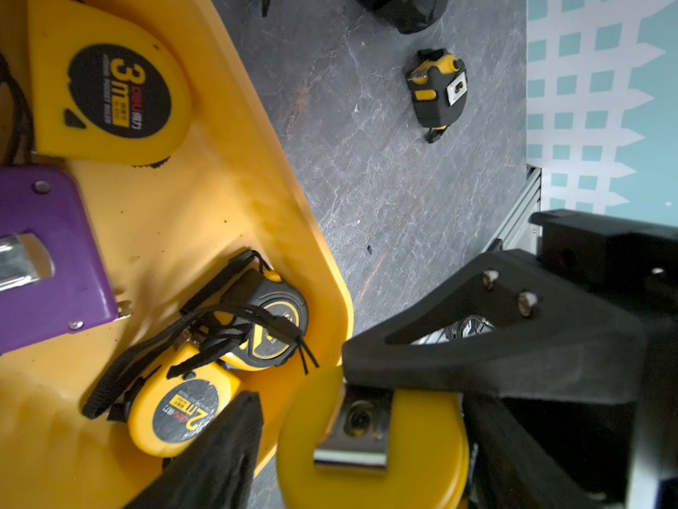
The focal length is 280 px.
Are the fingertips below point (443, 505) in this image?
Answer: No.
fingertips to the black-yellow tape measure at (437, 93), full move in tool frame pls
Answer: Move the gripper 8.0 cm right, 8.9 cm up and 24.5 cm forward.
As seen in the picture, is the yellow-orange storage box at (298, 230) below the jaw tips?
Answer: No.
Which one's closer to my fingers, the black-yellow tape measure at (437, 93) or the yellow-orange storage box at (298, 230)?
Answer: closer: the yellow-orange storage box
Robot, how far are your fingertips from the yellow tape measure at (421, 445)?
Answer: Distance is 2.8 cm.
